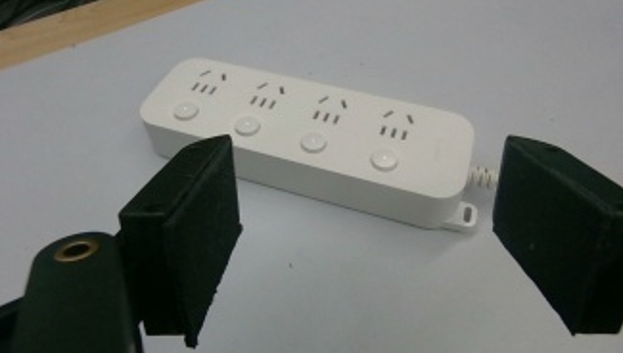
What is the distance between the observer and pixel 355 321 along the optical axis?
208 mm

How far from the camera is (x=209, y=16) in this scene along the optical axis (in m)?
0.389

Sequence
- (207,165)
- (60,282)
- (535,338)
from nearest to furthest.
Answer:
1. (60,282)
2. (207,165)
3. (535,338)

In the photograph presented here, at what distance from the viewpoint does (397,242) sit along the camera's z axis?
0.234m

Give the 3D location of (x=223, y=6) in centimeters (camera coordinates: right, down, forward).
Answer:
(-8.2, -15.9, 39.8)

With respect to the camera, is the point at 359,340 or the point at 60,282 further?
the point at 359,340

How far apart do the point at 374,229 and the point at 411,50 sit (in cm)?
17.4

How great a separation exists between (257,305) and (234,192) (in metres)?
0.126

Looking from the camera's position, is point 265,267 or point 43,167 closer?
point 265,267

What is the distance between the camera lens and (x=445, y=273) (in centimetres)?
22.1

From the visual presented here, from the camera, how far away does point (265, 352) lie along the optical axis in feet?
0.665

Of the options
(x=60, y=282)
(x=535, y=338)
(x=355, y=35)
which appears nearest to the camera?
(x=60, y=282)

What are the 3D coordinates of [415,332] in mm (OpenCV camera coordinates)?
(52, 78, 203)

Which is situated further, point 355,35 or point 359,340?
point 355,35

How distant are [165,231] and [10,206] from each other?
0.252m

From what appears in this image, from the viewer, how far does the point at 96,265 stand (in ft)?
0.228

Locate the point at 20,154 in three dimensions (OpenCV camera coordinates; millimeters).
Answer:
(-198, -15, 295)

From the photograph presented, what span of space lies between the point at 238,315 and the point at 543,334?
153 millimetres

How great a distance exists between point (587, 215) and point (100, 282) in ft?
0.275

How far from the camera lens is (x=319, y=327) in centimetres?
20.8

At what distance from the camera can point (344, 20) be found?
37.4cm

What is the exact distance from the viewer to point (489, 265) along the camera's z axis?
0.726 ft

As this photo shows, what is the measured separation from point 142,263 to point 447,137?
0.201 meters
